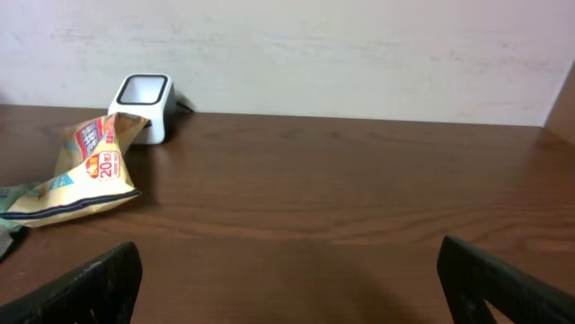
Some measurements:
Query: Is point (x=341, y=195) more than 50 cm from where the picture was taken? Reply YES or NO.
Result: NO.
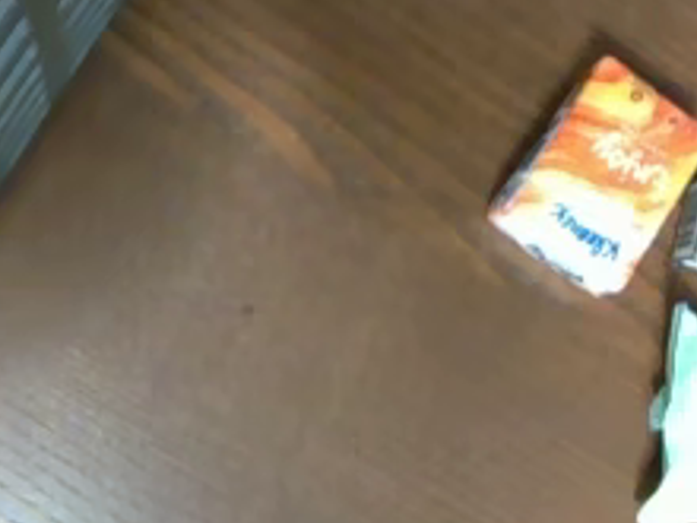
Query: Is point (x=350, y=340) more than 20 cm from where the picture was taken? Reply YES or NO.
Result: YES.
